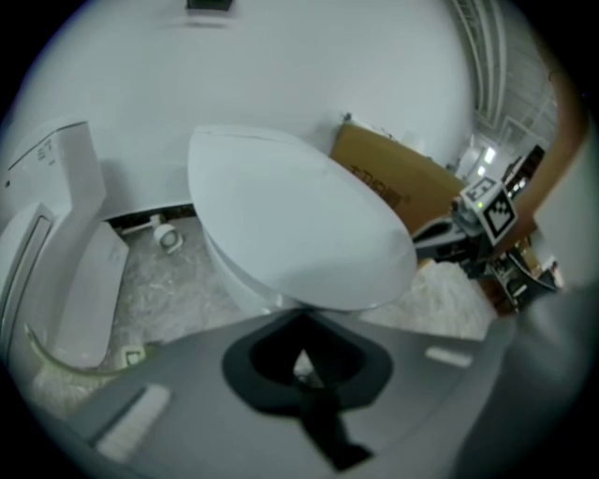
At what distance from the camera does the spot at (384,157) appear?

~540mm

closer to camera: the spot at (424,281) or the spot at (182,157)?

the spot at (182,157)

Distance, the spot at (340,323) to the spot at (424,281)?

~1317mm

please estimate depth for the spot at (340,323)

~80mm

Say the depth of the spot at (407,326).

~618mm

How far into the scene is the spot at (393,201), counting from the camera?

~555mm

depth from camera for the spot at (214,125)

~373mm

